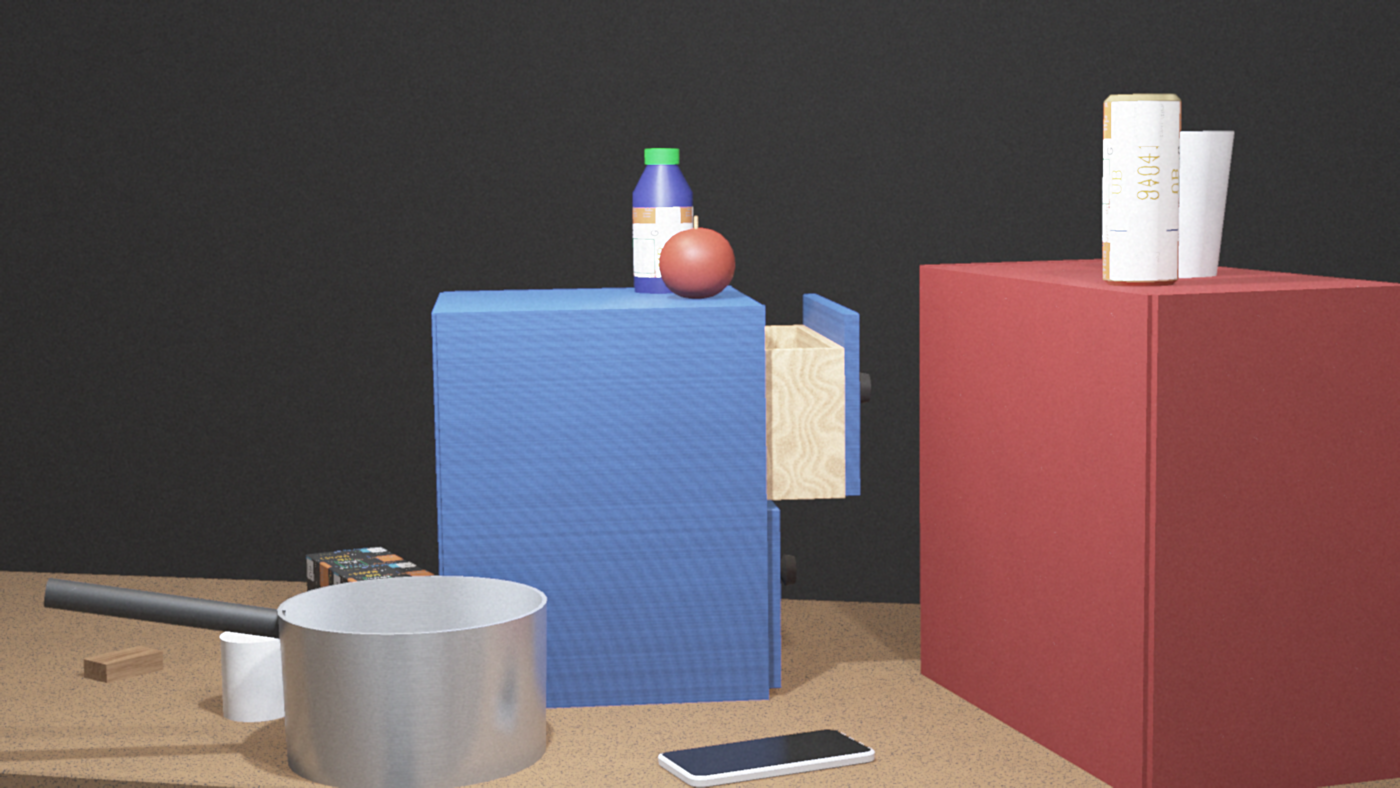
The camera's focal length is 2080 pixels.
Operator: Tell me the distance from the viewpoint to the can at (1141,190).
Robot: The camera is 1.45 m from the can at (1141,190).
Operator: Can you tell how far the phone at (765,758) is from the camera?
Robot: The depth is 1.52 m.
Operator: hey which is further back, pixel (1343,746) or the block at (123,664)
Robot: The block at (123,664).
